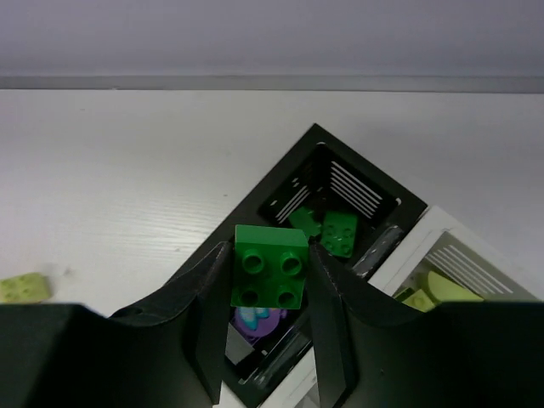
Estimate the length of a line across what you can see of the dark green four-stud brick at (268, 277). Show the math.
Physical size ≈ 3.5 cm
Edges: (267, 308), (272, 227)
Apparent size = √((272 - 267)² + (308 - 227)²) = 81 px
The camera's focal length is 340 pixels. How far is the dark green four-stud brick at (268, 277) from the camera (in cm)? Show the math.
Depth = focal length × physical size / apparent size = 340 × 3.5 / 81 = 14.7 cm
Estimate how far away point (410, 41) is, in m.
0.382
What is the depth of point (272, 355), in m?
0.224
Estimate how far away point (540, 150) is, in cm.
36.1
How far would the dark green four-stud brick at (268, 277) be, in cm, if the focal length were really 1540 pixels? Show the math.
Depth = focal length × physical size / apparent size = 1540 × 3.5 / 81 = 66.5 cm
